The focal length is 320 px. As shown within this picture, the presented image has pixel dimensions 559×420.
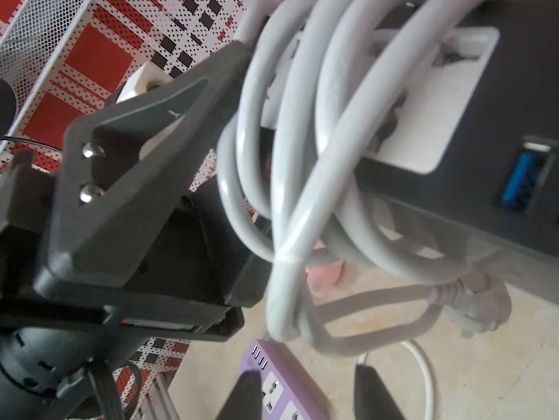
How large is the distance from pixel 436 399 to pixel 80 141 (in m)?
0.342

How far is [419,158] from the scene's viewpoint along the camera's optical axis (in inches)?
2.43

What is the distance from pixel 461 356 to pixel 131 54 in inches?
24.49

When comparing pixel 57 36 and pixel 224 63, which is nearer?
pixel 224 63

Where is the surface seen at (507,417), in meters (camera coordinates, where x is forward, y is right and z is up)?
(0.251, 0.192, -0.163)

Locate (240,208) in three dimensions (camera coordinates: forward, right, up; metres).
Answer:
(0.104, -0.012, 0.000)

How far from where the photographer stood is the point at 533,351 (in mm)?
255

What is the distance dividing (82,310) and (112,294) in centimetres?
1.8

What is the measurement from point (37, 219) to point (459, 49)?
5.10 inches

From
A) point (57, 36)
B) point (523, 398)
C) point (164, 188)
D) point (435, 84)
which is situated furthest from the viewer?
point (57, 36)

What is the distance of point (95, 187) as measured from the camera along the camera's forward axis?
0.106 meters

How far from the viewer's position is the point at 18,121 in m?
0.416

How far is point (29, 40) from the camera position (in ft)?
1.495

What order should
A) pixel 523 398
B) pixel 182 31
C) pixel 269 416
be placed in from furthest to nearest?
pixel 182 31
pixel 269 416
pixel 523 398

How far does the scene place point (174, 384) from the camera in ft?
2.046

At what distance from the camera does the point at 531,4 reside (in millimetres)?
58

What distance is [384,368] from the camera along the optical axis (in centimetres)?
34.2

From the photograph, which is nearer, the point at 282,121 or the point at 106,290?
the point at 282,121

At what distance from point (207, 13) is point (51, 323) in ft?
2.051

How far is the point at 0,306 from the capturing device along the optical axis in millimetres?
100

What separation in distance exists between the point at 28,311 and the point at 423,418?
1.086 feet

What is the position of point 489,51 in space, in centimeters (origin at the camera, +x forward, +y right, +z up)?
(6.0, 4.1, 2.9)

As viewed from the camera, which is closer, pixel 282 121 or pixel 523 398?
pixel 282 121
